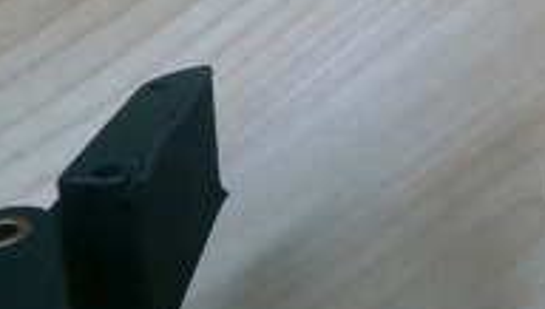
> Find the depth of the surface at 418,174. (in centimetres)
12.6
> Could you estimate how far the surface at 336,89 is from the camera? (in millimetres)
137
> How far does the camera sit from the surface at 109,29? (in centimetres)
14.9
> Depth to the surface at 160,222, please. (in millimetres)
80
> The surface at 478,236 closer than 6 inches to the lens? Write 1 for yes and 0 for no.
1
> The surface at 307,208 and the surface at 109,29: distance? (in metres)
0.065
